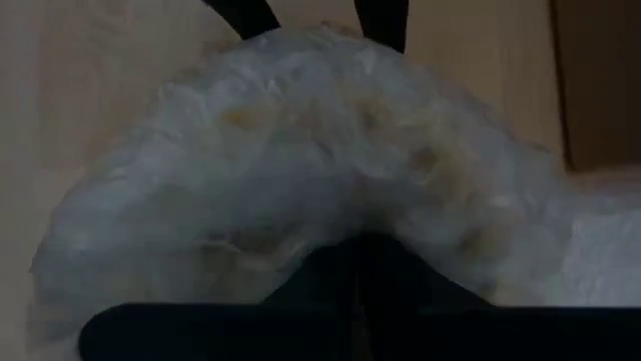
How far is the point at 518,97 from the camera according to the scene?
7.72 inches

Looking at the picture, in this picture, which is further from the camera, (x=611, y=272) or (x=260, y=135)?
(x=611, y=272)

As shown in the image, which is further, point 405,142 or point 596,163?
point 596,163

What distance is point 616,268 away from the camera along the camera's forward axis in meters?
0.18

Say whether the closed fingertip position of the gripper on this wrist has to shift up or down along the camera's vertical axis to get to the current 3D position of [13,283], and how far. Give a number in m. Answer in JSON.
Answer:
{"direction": "down", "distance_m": 0.033}

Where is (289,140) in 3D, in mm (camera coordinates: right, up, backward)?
(-10, 13, -100)

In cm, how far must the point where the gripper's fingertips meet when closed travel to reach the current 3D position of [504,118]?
14.3

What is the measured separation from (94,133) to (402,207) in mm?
166

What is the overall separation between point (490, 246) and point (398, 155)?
0.04 m

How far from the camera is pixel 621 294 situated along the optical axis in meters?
0.17

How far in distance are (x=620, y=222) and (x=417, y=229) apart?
0.16 meters

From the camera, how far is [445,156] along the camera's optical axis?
0.10 metres

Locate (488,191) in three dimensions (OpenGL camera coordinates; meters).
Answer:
(0.053, -0.003, -0.102)

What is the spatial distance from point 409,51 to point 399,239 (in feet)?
0.44

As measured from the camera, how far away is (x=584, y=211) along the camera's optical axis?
7.17 inches

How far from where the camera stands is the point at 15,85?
0.17m

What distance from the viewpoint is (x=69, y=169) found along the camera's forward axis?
169 millimetres

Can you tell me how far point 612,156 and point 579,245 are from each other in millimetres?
50

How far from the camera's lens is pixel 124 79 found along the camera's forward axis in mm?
176

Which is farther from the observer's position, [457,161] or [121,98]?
[121,98]

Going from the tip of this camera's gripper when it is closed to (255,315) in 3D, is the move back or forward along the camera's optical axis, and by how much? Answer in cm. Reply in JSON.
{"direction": "back", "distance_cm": 7.5}

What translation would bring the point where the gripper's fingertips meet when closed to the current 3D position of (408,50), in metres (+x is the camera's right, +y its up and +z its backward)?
(0.041, 0.096, -0.083)

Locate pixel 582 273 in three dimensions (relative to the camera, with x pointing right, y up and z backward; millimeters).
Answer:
(144, -50, -177)

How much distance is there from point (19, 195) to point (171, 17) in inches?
4.85

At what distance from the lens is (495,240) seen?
0.10 m
